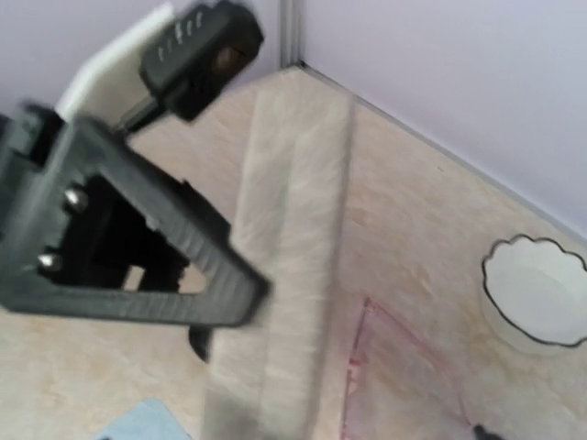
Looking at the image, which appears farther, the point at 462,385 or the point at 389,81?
the point at 389,81

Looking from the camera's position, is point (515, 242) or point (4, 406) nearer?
point (4, 406)

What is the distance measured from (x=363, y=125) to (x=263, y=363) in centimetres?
61.6

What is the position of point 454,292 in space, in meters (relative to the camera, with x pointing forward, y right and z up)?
(0.495, 0.182, -0.080)

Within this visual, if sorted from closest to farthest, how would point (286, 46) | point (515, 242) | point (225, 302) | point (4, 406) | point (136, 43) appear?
point (225, 302) → point (136, 43) → point (4, 406) → point (515, 242) → point (286, 46)

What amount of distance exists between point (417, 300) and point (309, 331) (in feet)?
1.25

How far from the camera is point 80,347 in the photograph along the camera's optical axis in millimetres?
440

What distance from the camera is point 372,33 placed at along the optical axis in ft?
2.31

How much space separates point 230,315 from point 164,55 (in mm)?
108

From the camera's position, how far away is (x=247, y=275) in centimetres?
13.4

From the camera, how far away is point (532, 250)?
1.623 feet

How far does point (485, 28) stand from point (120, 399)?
602mm

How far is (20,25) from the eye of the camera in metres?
0.52

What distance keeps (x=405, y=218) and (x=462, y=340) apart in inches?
6.90

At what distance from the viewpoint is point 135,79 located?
0.18m

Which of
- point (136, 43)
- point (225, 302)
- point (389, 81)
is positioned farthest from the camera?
point (389, 81)

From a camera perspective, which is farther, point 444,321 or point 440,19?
point 440,19

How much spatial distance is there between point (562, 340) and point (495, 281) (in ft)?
0.31

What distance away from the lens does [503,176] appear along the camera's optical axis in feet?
2.11

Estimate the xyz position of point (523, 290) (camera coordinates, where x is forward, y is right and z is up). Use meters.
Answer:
(0.486, 0.261, -0.078)

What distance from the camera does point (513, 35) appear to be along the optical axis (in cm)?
52.9

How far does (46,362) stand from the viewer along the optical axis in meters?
0.43

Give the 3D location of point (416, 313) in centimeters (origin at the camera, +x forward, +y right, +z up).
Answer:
(47.7, 13.4, -9.7)
